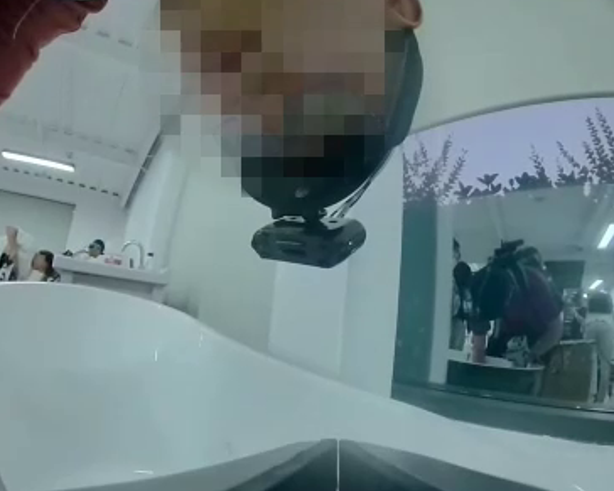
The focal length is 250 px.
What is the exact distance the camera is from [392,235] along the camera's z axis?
559mm

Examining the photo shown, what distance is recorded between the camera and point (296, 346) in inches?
17.94

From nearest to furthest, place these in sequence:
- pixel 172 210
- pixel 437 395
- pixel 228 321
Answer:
pixel 437 395
pixel 228 321
pixel 172 210

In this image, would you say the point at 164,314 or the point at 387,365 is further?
the point at 164,314

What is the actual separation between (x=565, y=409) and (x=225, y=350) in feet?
2.532

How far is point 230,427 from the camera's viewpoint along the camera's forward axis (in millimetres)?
436

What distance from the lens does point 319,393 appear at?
32.8 cm

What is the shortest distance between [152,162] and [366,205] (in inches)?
143.24

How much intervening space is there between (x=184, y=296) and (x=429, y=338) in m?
1.292

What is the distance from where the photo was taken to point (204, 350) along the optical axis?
600 mm

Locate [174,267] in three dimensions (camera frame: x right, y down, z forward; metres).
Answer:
(-0.887, 0.115, 1.655)

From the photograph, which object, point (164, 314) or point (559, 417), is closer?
point (559, 417)

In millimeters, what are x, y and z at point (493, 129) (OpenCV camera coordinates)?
(421, -303, 513)

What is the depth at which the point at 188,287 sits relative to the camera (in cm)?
137.9

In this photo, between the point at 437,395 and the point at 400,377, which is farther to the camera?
the point at 400,377

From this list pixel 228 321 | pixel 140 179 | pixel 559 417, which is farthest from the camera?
pixel 140 179

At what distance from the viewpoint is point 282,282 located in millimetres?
535

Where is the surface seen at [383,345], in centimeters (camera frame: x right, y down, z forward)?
(15.9, 20.4, 48.3)

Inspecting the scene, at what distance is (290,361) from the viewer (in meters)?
0.453

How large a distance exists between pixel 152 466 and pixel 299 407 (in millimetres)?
600

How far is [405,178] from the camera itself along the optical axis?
650mm

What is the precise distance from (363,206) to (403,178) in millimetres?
247

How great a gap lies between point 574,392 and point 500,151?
0.600 meters
